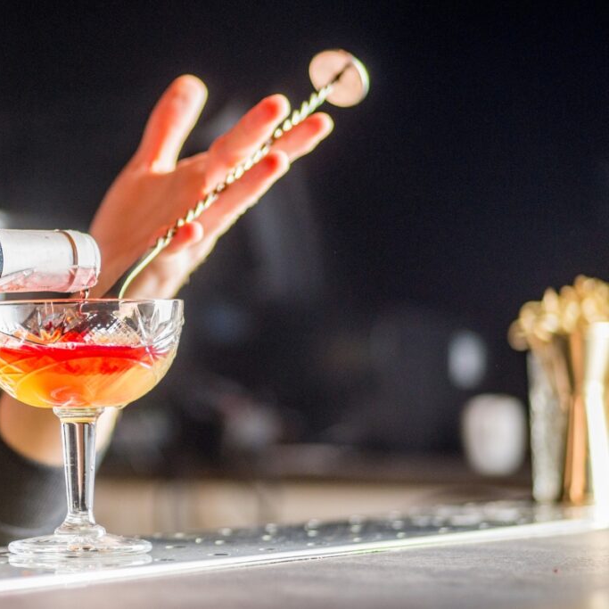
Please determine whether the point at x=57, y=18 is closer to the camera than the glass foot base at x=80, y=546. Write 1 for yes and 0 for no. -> 0
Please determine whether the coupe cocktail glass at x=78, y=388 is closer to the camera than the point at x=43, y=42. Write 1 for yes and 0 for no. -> 1
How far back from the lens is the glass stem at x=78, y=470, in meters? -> 0.799 m
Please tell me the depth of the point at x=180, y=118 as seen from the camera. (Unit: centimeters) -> 100.5 cm
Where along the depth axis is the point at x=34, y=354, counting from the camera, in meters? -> 0.793 m
